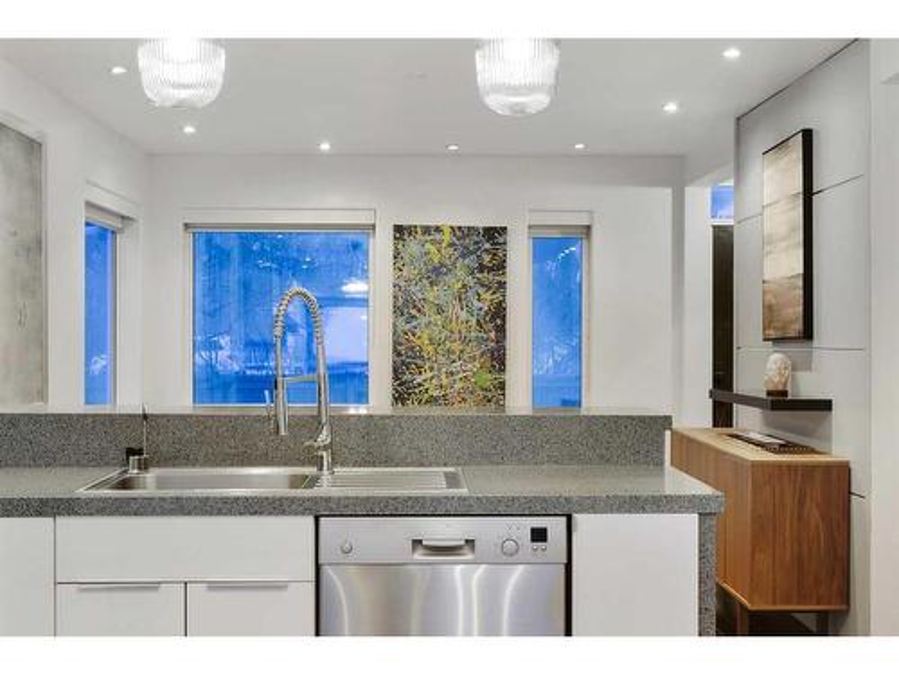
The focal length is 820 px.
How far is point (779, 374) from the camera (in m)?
3.641
